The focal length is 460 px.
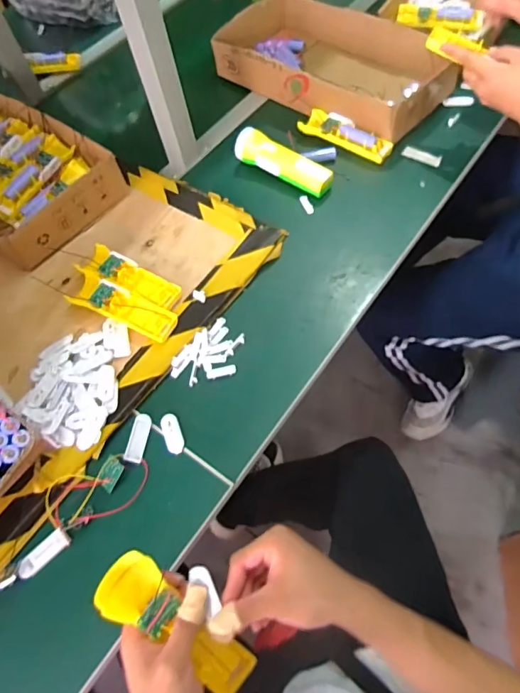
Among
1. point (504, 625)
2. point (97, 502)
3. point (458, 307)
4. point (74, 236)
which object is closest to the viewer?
point (97, 502)

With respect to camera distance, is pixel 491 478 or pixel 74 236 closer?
pixel 74 236

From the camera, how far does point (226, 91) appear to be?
1045 millimetres

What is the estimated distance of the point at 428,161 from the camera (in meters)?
0.746

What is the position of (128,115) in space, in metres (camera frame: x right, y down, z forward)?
(-0.373, -0.654, 1.295)

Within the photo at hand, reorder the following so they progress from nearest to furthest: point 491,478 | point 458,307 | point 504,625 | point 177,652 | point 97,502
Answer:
point 177,652
point 97,502
point 458,307
point 504,625
point 491,478

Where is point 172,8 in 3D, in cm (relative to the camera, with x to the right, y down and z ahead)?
(-23.9, -92.8, 125.5)

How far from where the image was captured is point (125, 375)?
0.588 meters

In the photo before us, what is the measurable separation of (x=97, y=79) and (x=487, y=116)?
3.096 feet

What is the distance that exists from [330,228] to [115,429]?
42.4 cm

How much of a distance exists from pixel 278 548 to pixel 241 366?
0.242 meters

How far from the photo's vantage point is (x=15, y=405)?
0.578 meters

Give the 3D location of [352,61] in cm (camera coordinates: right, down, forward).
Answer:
(18.1, -55.6, 89.3)

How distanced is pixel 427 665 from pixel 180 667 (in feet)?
0.709

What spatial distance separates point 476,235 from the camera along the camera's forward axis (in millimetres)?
1048

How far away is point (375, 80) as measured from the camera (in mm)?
857

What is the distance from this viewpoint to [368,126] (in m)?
0.749

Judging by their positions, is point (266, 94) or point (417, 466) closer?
point (266, 94)

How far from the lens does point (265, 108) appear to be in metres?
0.850

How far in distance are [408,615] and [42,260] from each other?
653mm

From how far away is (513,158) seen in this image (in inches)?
37.76

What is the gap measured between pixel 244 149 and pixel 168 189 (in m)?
0.141

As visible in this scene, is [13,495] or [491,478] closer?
[13,495]
